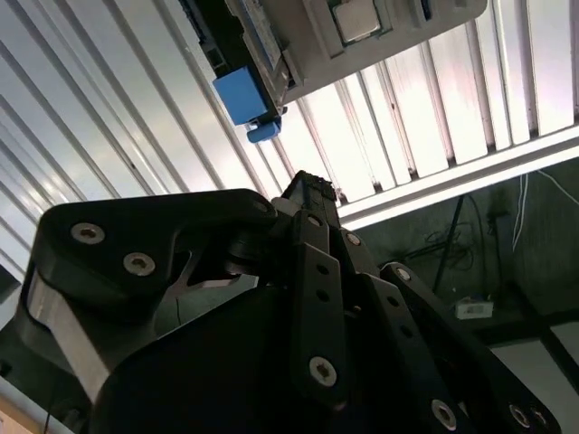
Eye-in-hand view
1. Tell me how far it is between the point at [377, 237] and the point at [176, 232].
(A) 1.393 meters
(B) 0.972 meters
(A)
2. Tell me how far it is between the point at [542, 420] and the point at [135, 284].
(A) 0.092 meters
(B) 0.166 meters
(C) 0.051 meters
(A)
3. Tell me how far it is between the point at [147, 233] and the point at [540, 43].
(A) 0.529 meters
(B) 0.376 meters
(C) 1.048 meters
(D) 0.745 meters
(B)
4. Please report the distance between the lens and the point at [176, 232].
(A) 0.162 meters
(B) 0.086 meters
(B)
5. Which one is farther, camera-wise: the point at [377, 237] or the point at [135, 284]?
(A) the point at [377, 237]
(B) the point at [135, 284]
(A)
